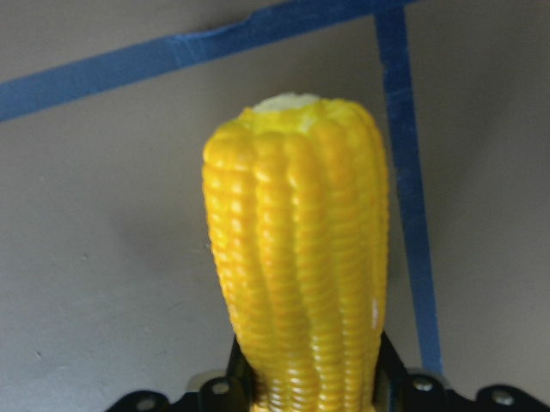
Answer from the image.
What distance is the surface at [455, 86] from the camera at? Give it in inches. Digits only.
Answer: 5.4
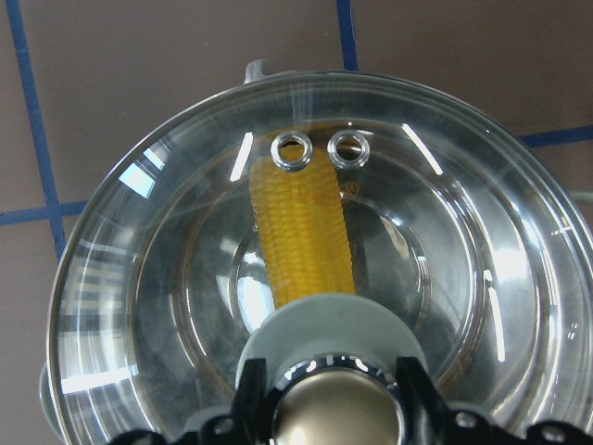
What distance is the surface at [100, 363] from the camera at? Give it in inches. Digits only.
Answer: 8.0
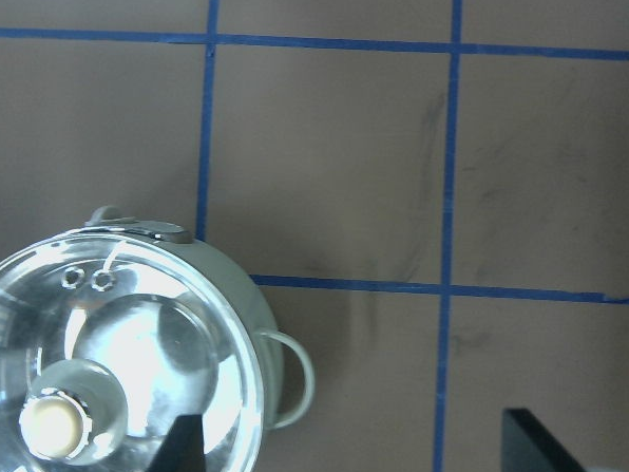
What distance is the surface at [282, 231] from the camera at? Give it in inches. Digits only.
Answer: 19.0
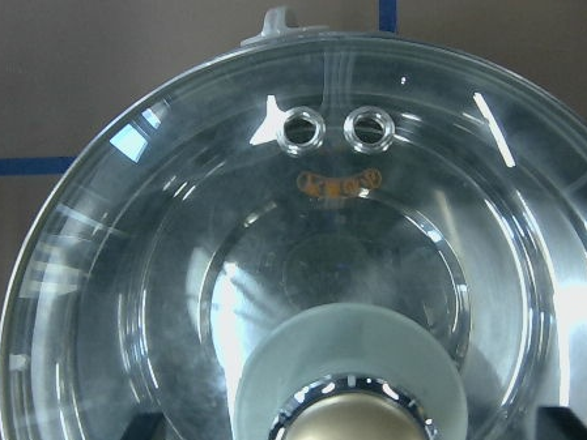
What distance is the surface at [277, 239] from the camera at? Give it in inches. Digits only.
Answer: 11.2
